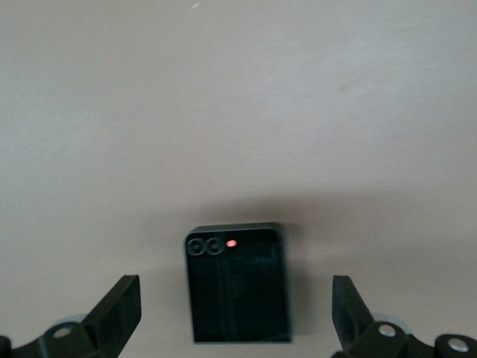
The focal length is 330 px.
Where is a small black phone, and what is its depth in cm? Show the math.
Position in the image: (238, 284)
Edge pixels: (233, 224), (242, 342)
Size in the image = sqrt((242 - 233)^2 + (342 - 224)^2) = 118 px
Physical size ≈ 7.8 cm
Distance from the camera = focal length * physical size / size in the image = 330 * 7.8 / 118 = 21.8 cm
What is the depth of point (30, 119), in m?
0.26
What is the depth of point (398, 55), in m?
0.22
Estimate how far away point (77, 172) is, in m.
0.25
